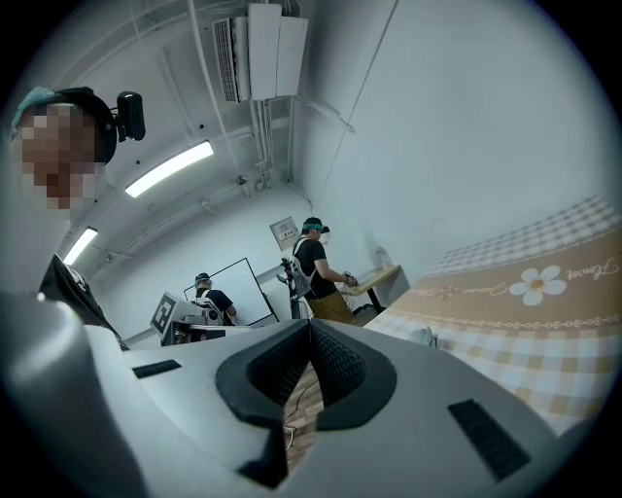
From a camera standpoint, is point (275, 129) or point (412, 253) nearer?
point (412, 253)

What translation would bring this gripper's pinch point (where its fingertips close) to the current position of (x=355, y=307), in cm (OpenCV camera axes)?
(88.6, 113.7, 260.3)

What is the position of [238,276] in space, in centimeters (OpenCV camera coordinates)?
(-102.8, 41.5, 194.8)

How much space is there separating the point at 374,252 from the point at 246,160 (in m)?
2.508

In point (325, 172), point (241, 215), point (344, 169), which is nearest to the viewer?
point (344, 169)

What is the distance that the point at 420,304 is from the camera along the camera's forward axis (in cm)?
50.7

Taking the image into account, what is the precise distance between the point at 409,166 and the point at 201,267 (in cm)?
317.6

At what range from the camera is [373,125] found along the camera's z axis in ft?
2.969

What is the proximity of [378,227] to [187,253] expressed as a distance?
3152 mm

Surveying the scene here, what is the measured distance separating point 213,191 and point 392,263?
2948mm

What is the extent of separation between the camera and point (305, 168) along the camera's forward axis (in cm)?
225.4

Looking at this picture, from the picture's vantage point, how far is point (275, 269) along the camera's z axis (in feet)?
8.359

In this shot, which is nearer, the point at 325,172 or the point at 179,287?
the point at 325,172

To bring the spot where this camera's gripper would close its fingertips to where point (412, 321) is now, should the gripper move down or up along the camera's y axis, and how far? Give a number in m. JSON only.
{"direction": "down", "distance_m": 0.220}

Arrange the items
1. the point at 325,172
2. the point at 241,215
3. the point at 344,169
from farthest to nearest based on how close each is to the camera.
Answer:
the point at 241,215, the point at 325,172, the point at 344,169

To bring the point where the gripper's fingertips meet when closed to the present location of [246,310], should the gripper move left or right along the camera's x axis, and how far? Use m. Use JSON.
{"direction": "left", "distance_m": 0.897}

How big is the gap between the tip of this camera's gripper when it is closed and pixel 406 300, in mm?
725

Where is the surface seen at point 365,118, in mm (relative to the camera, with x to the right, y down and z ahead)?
(448, -1050, 916)

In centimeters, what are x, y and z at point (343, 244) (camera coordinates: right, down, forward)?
(53.4, -4.9, 234.1)

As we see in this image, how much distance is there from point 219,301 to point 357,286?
146.8cm

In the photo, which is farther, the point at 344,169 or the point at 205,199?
the point at 205,199

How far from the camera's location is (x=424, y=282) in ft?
2.166

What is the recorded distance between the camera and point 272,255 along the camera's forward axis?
2578 mm

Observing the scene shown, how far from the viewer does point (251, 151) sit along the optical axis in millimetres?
2085

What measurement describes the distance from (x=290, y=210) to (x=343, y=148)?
1.676 metres

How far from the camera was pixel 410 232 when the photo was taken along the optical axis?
1124 mm

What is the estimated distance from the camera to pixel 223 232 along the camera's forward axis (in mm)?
2472
